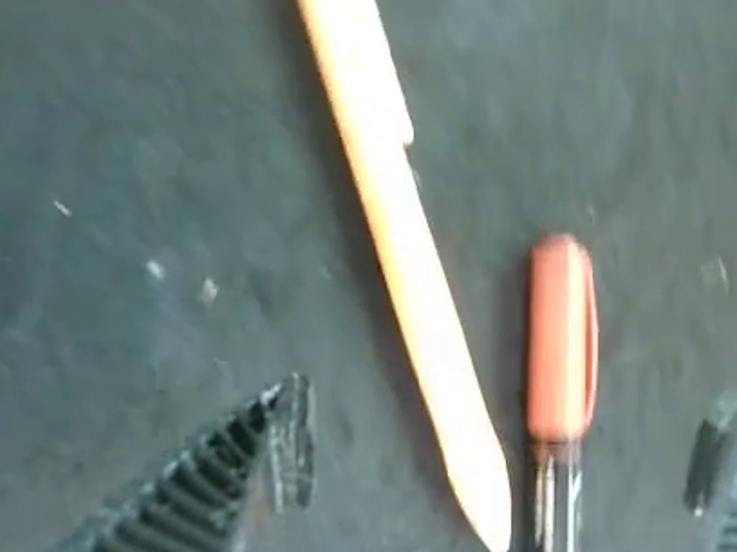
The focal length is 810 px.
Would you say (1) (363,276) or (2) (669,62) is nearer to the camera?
(1) (363,276)

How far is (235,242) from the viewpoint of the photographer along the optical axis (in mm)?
157

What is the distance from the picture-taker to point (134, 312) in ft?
0.489

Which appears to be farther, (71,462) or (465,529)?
(465,529)

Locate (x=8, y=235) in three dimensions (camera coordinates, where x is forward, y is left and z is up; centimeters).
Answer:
(14.0, 6.1, 0.7)

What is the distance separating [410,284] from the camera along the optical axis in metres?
0.160

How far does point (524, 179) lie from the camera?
0.185m

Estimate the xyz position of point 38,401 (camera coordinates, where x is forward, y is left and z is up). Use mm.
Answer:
(142, 57, -22)

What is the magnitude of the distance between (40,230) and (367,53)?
0.223 ft

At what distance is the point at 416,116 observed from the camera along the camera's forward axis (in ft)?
0.568

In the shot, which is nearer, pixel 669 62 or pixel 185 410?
pixel 185 410

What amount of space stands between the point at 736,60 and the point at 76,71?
168 mm

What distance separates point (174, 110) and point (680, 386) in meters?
0.140

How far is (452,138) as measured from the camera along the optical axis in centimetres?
17.7

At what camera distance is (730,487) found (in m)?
0.099

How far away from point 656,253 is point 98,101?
5.32 inches

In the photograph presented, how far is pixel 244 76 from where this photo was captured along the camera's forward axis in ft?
0.519

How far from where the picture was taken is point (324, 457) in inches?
6.47

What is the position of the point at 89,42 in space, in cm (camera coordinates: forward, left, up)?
(14.6, 5.0, 4.2)
